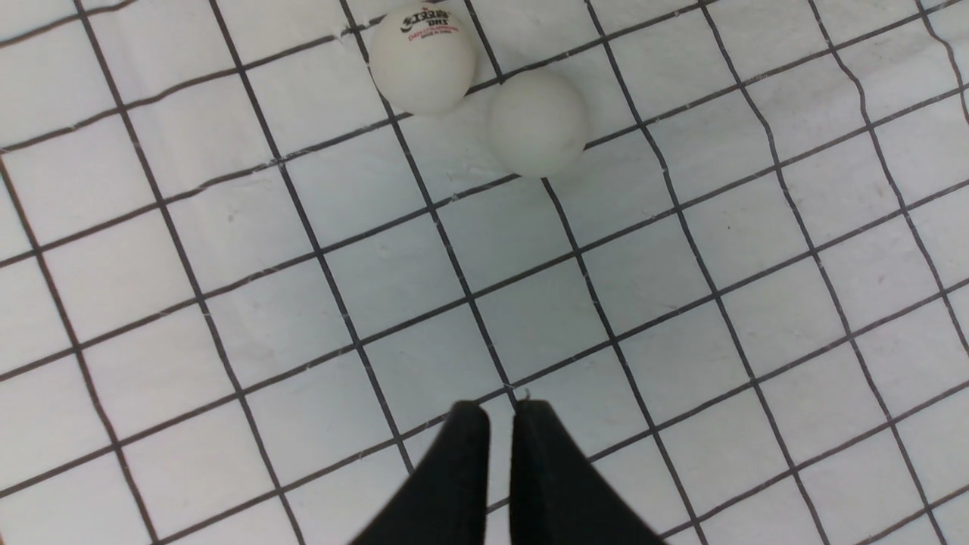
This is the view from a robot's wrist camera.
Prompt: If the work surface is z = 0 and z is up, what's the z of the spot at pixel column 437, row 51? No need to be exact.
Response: 4 cm

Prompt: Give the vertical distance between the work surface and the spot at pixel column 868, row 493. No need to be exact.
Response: 0 cm

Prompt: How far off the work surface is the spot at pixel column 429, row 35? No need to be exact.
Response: 4 cm

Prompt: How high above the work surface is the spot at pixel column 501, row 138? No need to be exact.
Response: 2 cm

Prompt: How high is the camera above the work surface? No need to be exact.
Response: 27 cm

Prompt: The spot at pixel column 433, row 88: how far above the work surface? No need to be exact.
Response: 2 cm

